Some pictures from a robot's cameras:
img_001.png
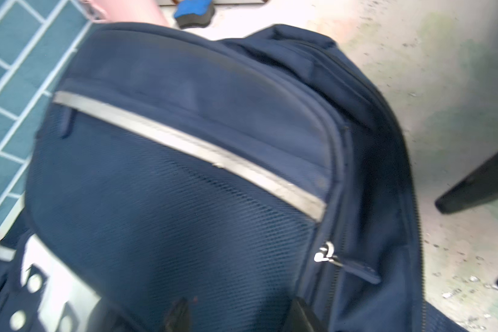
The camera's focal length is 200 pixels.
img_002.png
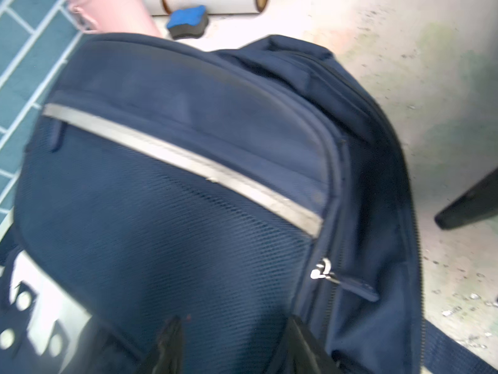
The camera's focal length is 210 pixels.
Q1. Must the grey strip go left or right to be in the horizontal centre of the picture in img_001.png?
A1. Right

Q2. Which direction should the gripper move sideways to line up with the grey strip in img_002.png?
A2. Left

